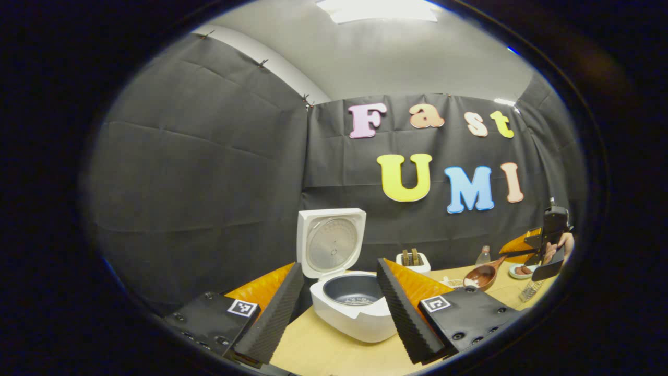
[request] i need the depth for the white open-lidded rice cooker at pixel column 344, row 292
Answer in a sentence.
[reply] The scene depth at the white open-lidded rice cooker at pixel column 344, row 292 is 526 millimetres.
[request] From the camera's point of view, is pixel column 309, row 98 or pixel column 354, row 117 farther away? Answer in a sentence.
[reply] When pixel column 354, row 117 and pixel column 309, row 98 are compared by camera distance, the farther is pixel column 309, row 98.
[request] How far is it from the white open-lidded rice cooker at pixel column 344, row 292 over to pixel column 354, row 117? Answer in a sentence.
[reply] Measured in 3D, the distance from the white open-lidded rice cooker at pixel column 344, row 292 to pixel column 354, row 117 is 1286 millimetres.
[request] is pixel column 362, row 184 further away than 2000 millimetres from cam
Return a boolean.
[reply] False
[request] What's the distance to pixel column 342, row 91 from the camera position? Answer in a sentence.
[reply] The camera sees pixel column 342, row 91 at a depth of 2843 millimetres.
